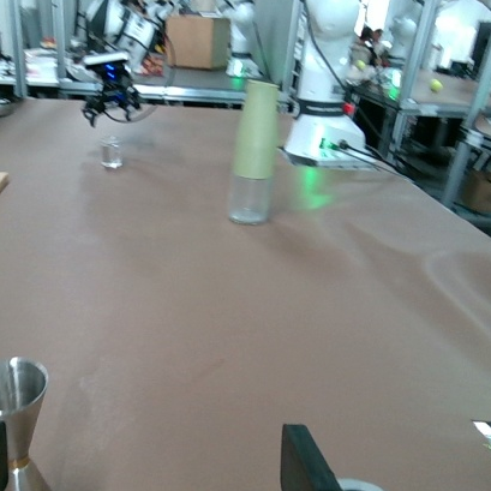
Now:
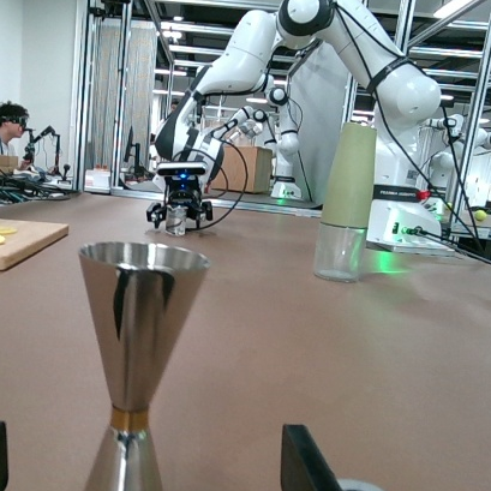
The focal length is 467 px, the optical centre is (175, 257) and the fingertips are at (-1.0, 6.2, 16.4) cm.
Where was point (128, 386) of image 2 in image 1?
[13, 447]
